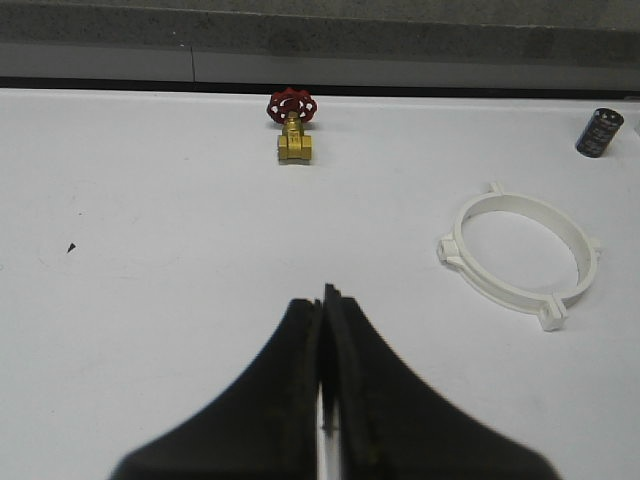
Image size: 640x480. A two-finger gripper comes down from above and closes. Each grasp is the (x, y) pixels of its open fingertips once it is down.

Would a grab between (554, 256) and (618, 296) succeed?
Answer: Yes

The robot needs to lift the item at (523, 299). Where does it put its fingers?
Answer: [[450, 206], [478, 223]]

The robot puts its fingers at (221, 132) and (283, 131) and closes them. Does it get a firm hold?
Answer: No

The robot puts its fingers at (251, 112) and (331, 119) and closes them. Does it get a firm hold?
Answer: Yes

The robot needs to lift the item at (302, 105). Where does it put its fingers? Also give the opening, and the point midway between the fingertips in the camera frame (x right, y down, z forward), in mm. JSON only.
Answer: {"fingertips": [[271, 134], [309, 132]], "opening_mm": 40, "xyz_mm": [-31, -87, 506]}

